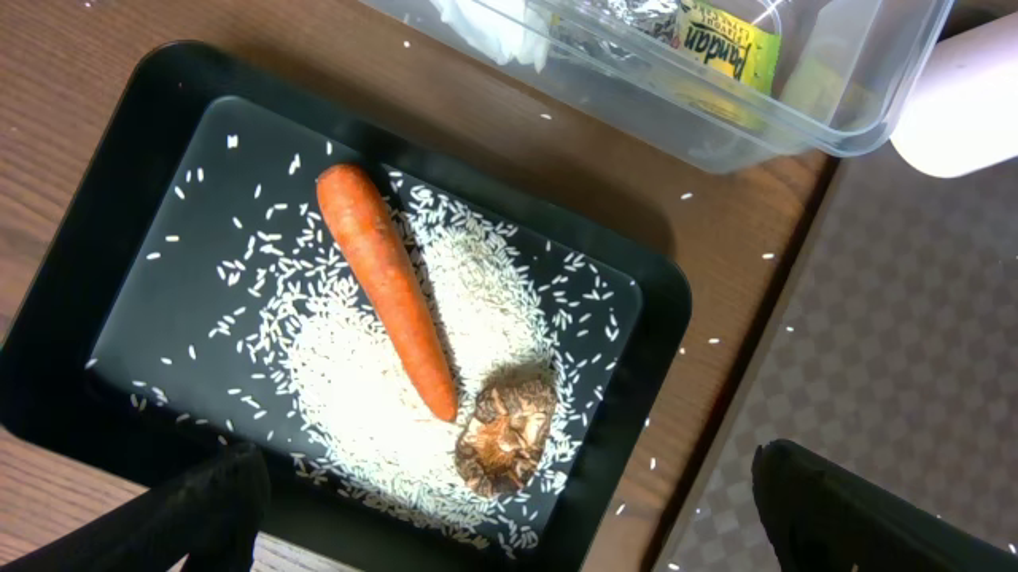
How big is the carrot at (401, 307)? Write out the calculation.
True size ≈ 13.4 cm
Edge pixels: (331, 167), (456, 416)
Size in the image = sqrt((456 - 331)^2 + (416 - 167)^2) = 279 px
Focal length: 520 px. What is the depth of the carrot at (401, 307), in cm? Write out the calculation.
Depth = focal length * true size / size in the image = 520 * 13.4 / 279 = 25.0 cm
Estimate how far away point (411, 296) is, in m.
0.249
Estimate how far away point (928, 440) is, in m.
0.295
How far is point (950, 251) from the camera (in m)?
0.297
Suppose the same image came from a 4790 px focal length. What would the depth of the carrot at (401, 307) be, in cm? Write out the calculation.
Depth = focal length * true size / size in the image = 4790 * 13.4 / 279 = 230.1 cm
